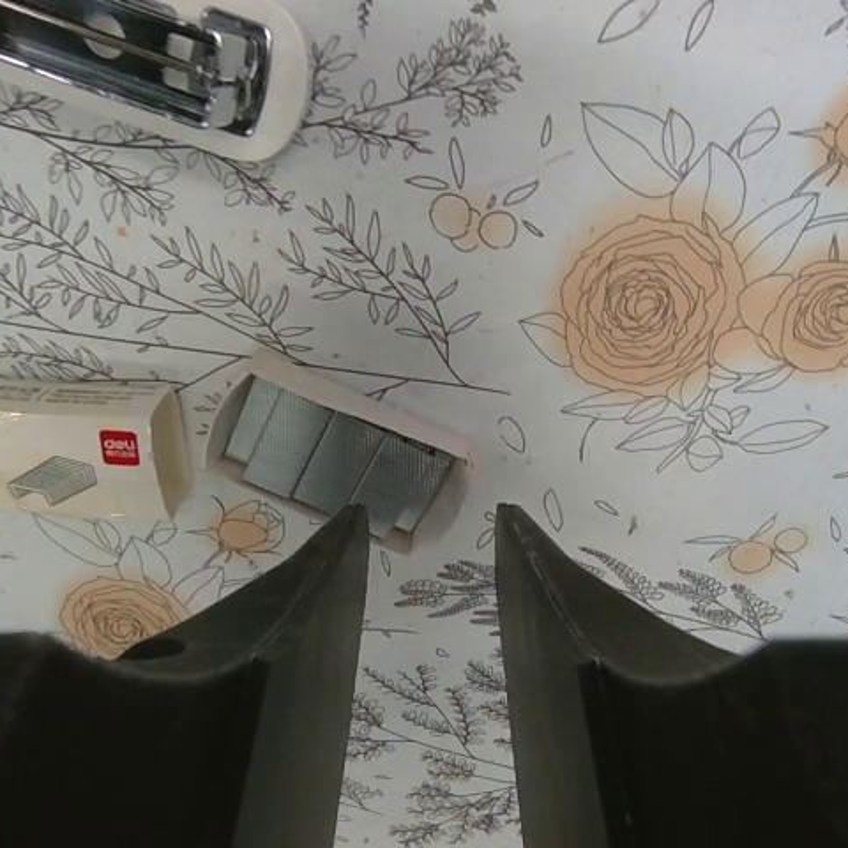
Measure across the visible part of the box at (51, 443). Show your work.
True span ≈ 3.1 cm
Edge pixels: (49, 512), (54, 383)
Span in the image = √((54 - 49)² + (512 - 383)²) = 129 px
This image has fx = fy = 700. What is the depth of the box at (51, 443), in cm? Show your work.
Depth = focal length × true span / span in the image = 700 × 3.1 / 129 = 16.8 cm
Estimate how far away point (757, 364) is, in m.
0.160
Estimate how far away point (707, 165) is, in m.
0.141
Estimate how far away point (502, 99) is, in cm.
13.7
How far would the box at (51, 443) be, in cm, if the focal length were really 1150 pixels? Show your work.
Depth = focal length × true span / span in the image = 1150 × 3.1 / 129 = 27.6 cm
